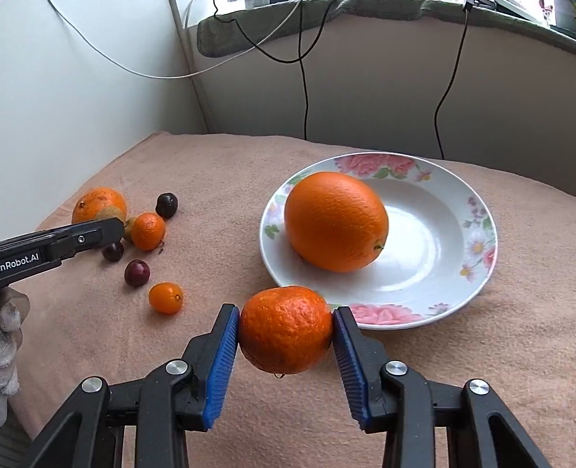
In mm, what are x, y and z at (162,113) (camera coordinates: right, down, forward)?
(-254, -246, 509)

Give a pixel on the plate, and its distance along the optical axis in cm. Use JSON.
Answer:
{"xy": [444, 305], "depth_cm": 14.4}

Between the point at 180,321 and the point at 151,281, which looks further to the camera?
the point at 151,281

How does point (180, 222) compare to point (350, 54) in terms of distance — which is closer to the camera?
point (180, 222)

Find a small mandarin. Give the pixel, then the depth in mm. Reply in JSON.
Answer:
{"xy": [286, 336], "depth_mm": 98}

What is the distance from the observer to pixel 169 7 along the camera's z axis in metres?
0.419

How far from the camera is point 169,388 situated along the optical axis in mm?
64

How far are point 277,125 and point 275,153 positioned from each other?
0.213 metres

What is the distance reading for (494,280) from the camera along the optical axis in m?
0.177

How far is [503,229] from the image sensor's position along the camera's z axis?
0.210 meters

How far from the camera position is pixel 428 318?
5.47 inches

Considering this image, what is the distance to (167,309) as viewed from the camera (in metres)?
0.195

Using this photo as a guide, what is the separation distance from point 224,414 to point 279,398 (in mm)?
35

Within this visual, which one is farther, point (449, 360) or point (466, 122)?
point (466, 122)

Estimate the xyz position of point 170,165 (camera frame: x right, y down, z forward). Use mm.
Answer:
(-172, -101, 389)

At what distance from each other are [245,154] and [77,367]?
306 mm

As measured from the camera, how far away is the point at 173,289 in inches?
7.90

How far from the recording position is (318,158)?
0.328 meters

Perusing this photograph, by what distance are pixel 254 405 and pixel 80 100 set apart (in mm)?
490
